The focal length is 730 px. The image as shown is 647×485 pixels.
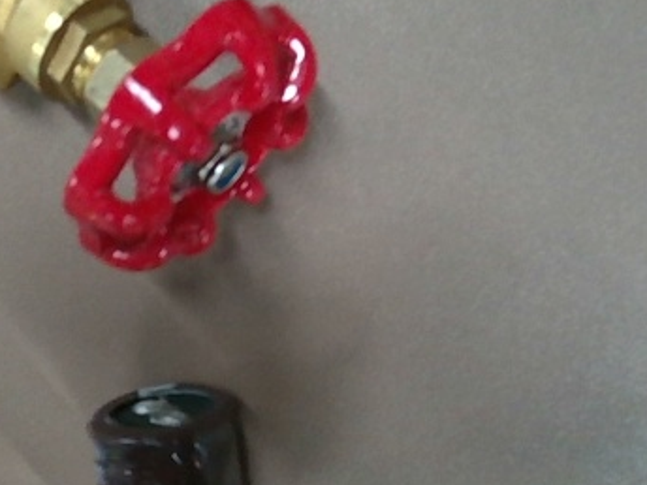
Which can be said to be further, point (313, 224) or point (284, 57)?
point (313, 224)

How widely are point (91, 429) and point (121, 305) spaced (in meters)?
0.029

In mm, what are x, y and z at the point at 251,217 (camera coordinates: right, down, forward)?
(-15, -5, 152)

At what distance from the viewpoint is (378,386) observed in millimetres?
158

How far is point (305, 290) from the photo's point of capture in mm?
155

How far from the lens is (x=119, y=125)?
102 mm

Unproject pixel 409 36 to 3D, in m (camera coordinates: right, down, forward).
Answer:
(0.016, -0.039, 0.145)

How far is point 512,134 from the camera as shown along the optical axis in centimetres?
14.8

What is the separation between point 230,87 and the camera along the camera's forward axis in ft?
0.353

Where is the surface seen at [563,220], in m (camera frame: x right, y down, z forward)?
(0.046, -0.004, 0.151)

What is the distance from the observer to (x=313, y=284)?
15.4 centimetres

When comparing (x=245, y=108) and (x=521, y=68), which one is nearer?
(x=245, y=108)

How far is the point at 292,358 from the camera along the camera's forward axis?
0.517 feet

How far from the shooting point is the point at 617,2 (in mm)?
144

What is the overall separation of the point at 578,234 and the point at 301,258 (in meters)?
0.054

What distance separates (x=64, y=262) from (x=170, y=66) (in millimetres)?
70

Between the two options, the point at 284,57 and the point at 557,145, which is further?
the point at 557,145

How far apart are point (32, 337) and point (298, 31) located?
0.091 meters

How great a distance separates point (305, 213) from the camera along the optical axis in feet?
0.498

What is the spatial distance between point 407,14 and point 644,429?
0.318 feet
